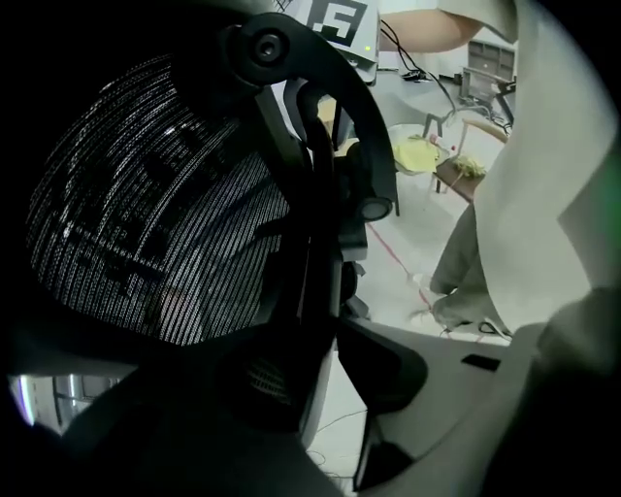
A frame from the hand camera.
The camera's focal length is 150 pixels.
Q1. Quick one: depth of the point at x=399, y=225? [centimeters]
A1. 105.8

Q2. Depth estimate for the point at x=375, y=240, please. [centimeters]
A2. 110.4

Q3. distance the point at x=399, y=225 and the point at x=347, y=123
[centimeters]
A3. 109.5

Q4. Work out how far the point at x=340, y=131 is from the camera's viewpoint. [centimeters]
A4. 16.9

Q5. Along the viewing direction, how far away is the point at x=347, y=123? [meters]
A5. 0.162

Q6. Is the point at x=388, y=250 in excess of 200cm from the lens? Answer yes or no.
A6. no

